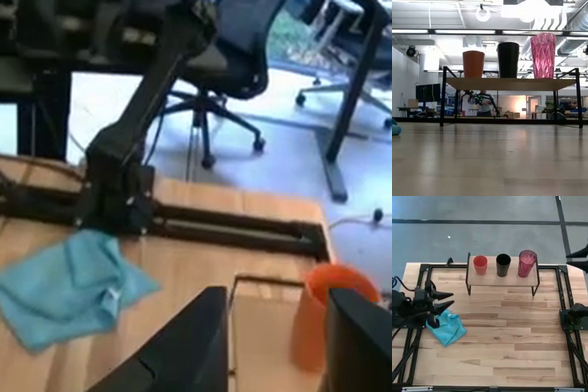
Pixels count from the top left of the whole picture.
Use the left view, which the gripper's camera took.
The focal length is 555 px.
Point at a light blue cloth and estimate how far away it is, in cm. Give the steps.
Location: (70, 290)
Edges: (6, 323), (130, 262)
Size in pixels = √((130 - 6)² + (323 - 262)²) = 138 px
Actual size ≈ 20.3 cm
Distance from the camera = focal length × actual size / size in pixels = 555 × 20.3 / 138 = 81.6 cm
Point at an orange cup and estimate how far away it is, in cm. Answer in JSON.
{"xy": [310, 336], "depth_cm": 56.5}
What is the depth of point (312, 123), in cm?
350.6
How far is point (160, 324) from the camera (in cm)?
80.4
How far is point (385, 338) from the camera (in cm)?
8.1
